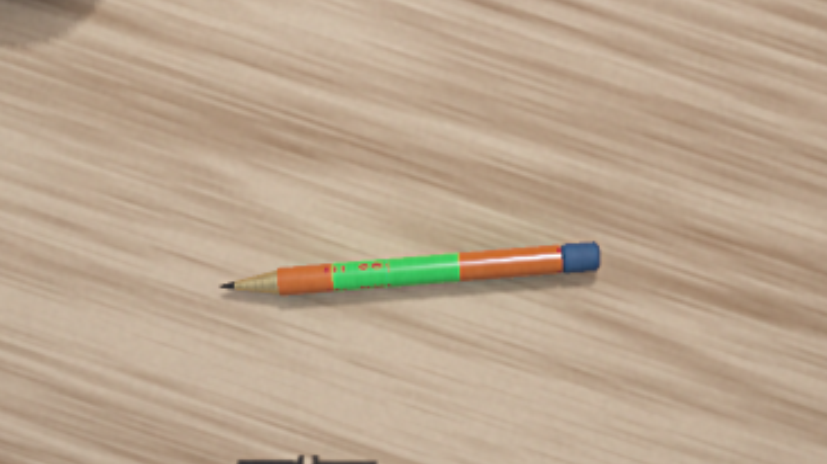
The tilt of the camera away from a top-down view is 8°.
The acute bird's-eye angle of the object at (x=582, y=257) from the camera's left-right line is 5°.
